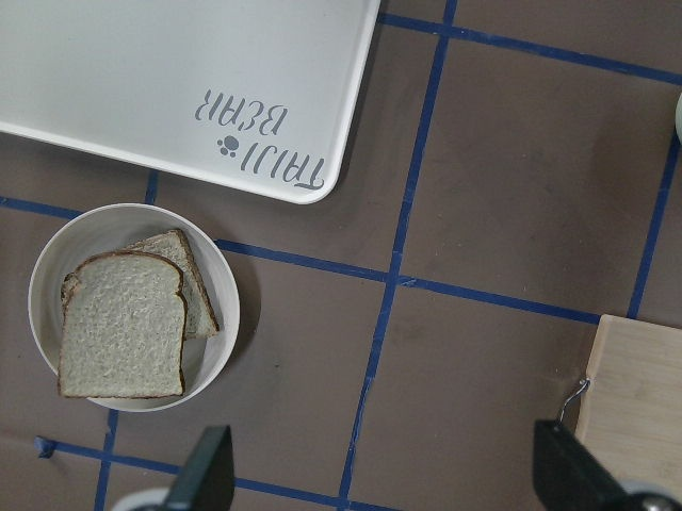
### Is the separation between the spot at column 567, row 258 and the camera under 20cm?
(1) Yes
(2) No
2

### What distance separates the spot at column 486, row 493 from the camera?
(1) 96.4cm
(2) 50.3cm
2

### Checking: how far is the spot at column 119, row 327 from my camera right now?
(1) 44.7cm
(2) 24.0cm
(3) 154.8cm
(4) 83.2cm
1

